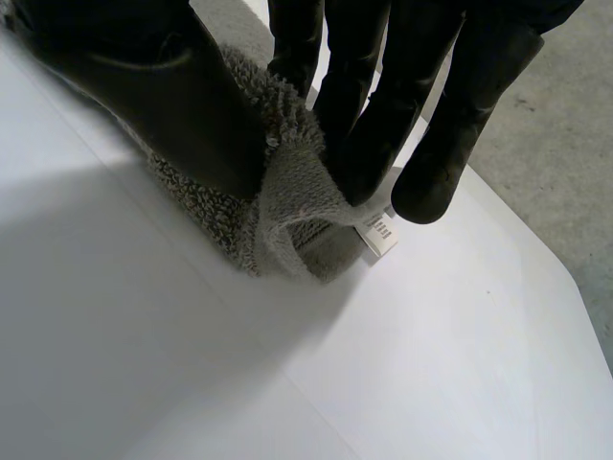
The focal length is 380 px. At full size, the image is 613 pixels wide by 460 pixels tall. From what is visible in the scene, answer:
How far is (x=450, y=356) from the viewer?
18.4 centimetres

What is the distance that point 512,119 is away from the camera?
0.533 meters

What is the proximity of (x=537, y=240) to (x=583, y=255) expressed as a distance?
0.074 m

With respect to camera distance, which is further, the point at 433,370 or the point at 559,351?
the point at 559,351

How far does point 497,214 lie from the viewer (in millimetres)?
476

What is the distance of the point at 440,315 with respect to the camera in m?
0.201

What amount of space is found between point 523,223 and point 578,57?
0.227 m

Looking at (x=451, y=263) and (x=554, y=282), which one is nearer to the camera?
(x=451, y=263)

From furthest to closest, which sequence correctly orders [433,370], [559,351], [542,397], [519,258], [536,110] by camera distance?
[536,110], [519,258], [559,351], [542,397], [433,370]

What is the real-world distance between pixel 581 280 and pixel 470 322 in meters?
0.469

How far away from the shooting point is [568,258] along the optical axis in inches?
21.95

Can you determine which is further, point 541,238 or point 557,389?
point 541,238

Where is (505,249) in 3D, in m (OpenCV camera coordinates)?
(0.204, 0.023, 0.378)

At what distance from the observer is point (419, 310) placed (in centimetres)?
19.1

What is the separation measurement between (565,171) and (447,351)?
47.1cm

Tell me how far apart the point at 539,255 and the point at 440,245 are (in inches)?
11.71

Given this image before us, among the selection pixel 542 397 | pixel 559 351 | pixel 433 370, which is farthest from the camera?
pixel 559 351

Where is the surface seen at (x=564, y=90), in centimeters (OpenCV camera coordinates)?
(34.8, -18.1, 49.6)

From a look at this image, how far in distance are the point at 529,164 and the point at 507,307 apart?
355 millimetres

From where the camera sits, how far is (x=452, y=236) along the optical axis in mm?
298

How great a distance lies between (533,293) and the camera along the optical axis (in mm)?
343

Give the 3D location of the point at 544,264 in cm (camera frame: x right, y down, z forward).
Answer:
(30.0, 4.6, 46.5)

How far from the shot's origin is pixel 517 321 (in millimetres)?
269
